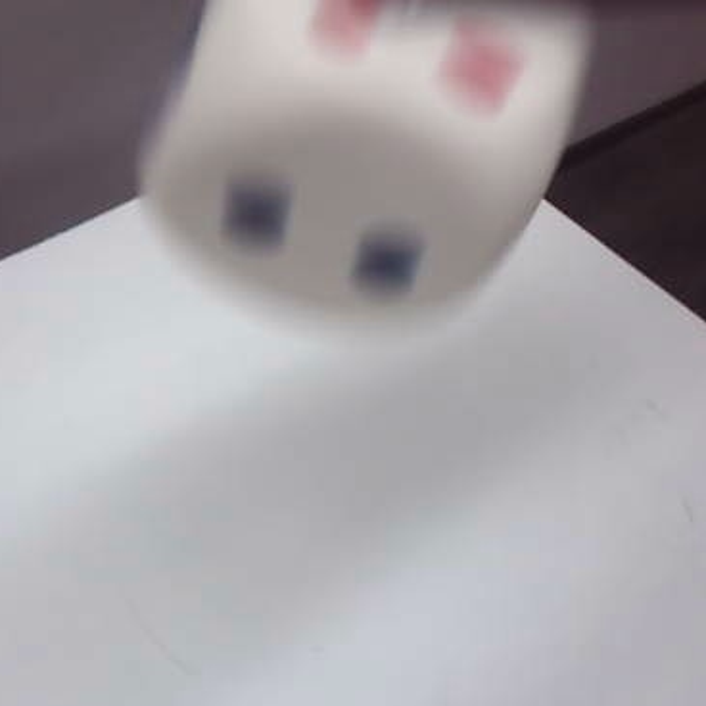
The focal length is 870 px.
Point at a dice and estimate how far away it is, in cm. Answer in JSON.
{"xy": [350, 158], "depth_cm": 16.3}
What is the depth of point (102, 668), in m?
0.339
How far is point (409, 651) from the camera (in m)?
0.364
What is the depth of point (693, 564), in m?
0.414
